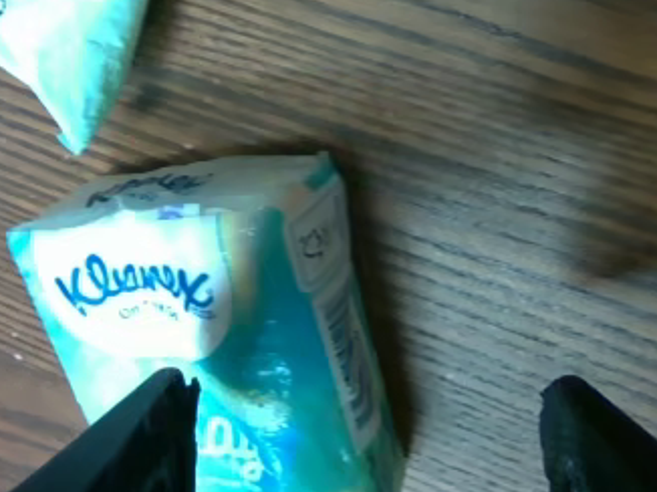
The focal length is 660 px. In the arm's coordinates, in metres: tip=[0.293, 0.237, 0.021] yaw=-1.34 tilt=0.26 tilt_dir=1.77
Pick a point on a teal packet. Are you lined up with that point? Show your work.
Teal packet: at (184, 263)
Where the gripper would land: (428, 297)
Offset right in the picture ≈ -0.032 m
Offset up in the picture ≈ 0.018 m
Picture right, in the arm's axes = (cos(yaw), sin(yaw)) = (cos(-1.34), sin(-1.34)) = (0.229, -0.973)
Picture up, in the arm's axes = (-sin(yaw), cos(yaw)) = (0.973, 0.229)
Move = offset right · picture right + offset up · picture up = -0.032 · (0.229, -0.973) + 0.018 · (0.973, 0.229) = (0.010, 0.035) m
Goal = tip + move = (0.293, 0.237) + (0.010, 0.035) = (0.303, 0.272) m
Length of the move = √(0.010² + 0.035²) = 0.036 m
Lined up (within 0.02 m)? 0.036 ≥ 0.02, so no
